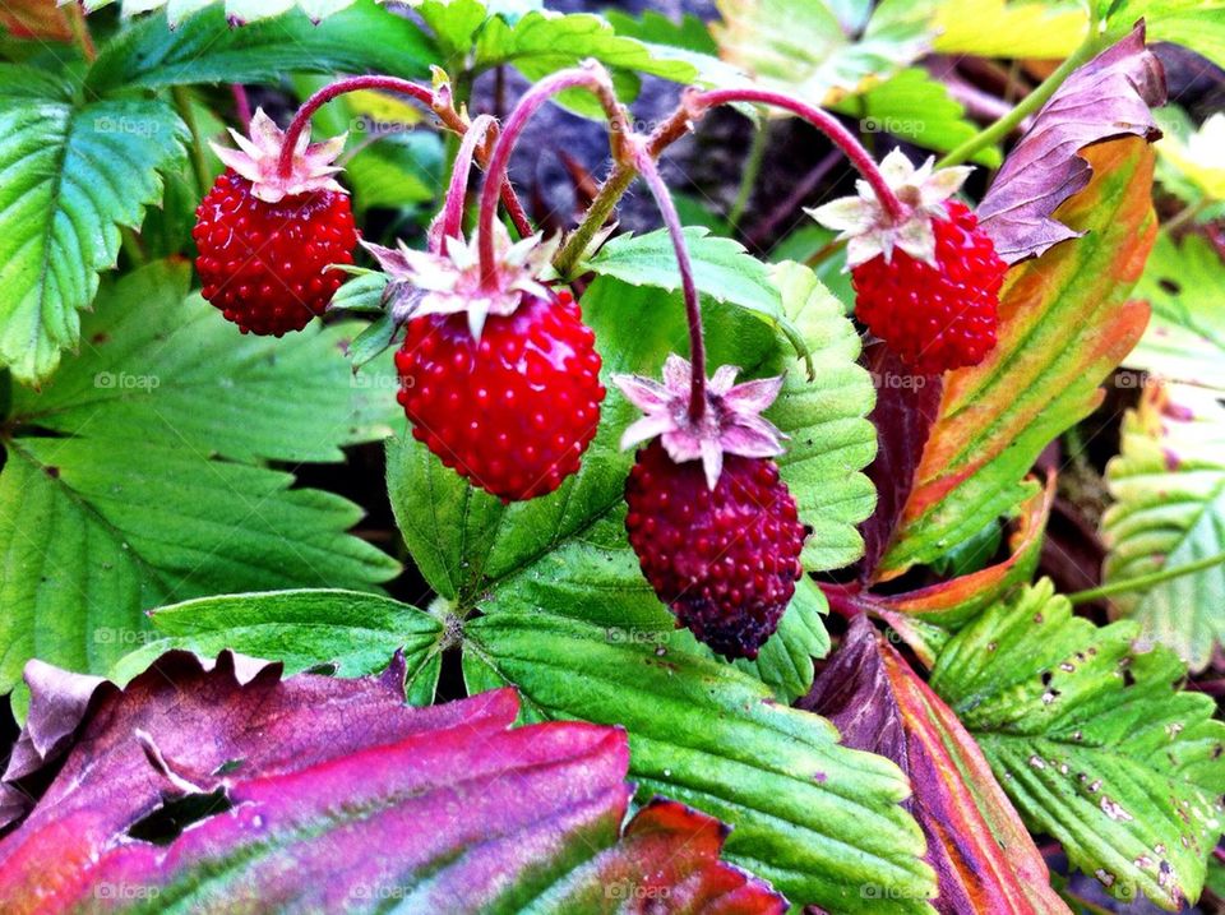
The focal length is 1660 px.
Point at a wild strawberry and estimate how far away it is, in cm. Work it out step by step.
Pixel: (713, 507)
Edges: (678, 356), (744, 655)
Size in the image = sqrt((744 - 678)**2 + (655 - 356)**2) = 306 px
Physical size ~ 1.7 cm
Distance = focal length * physical size / size in the image = 1660 * 1.7 / 306 = 9.2 cm
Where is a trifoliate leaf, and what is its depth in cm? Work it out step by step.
Pixel: (721, 756)
Edges: (484, 618), (932, 882)
Size in the image = sqrt((932 - 484)**2 + (882 - 618)**2) = 520 px
Physical size ~ 3.1 cm
Distance = focal length * physical size / size in the image = 1660 * 3.1 / 520 = 9.9 cm
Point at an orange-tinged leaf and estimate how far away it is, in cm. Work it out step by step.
Pixel: (1035, 360)
Edges: (893, 574), (1150, 149)
Size in the image = sqrt((1150 - 893)**2 + (574 - 149)**2) = 497 px
Physical size ~ 3.6 cm
Distance = focal length * physical size / size in the image = 1660 * 3.6 / 497 = 12.0 cm
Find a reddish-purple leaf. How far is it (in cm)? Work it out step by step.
Pixel: (938, 779)
Edges: (844, 643), (1030, 914)
Size in the image = sqrt((1030 - 844)**2 + (914 - 643)**2) = 329 px
Physical size ~ 2.2 cm
Distance = focal length * physical size / size in the image = 1660 * 2.2 / 329 = 11.1 cm
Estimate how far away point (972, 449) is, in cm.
12.1
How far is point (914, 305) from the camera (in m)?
0.100
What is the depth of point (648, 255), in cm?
10.0
